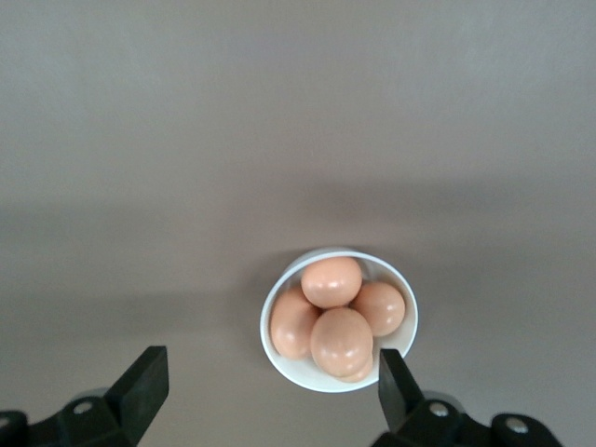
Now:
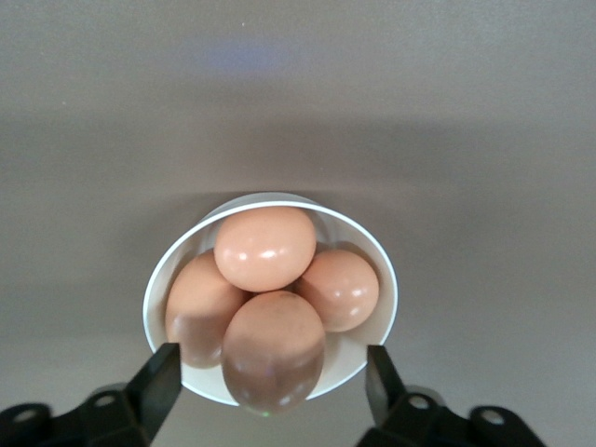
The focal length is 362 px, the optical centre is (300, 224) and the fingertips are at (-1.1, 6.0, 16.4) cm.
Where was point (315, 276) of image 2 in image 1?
[363, 298]
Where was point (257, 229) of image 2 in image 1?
[326, 270]
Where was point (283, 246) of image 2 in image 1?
[342, 280]
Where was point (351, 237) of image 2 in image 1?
[385, 274]
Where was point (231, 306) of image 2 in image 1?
[312, 318]
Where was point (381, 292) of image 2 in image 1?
[406, 309]
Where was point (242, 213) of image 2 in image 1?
[316, 262]
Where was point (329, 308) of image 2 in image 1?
[373, 319]
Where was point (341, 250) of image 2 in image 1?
[378, 282]
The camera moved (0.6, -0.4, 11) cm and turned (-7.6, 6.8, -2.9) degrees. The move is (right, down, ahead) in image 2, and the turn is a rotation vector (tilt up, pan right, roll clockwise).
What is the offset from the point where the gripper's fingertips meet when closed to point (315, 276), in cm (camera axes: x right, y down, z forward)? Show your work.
Match in image 1: (363, 298)
Lens distortion: small
Without the rotation = (363, 298) rotated by (7.6, -6.8, 2.9) degrees = (316, 250)
Disparity in y = 250 - 276 = -26 px
Pixels from centre = 250 - 224 = 26 px
Depth = (focal length · move down - pixels from centre · move ahead) / disparity = (362 · (-0.4) - 26 · 11) / (-26) = (-144.8 - 286) / (-26) = -430.8 / (-26) = 16.6 cm
Right of the camera = (x - centre x) · depth / focal length = (315 - 300) · 16.6 / 362 = 0.7 cm
Down from the camera = (y - centre y) · depth / focal length = (276 - 224) · 16.6 / 362 = 2.4 cm
From the fingertips = (right, down, depth) - fingertips = (0.7, 2.4, 16.6) - (-1.1, 6.0, 16.4) = (1.8, -3.6, 0.2) cm
Between the fingers? no
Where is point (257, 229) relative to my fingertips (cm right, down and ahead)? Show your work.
Match in image 1: (326, 270)
Lens distortion: small, but the parallax is too slight for a reliable depth
Depth ≈ 15.3 cm
Right of the camera = (x - centre x) · depth / focal length = (257 - 300) · 15.3 / 362 = -1.8 cm
Down from the camera = (y - centre y) · depth / focal length = (229 - 224) · 15.3 / 362 = 0.2 cm
From the fingertips = (right, down, depth) - fingertips = (-1.8, 0.2, 15.3) - (-1.1, 6.0, 16.4) = (-0.7, -5.8, -1.1) cm
Between the fingers? no
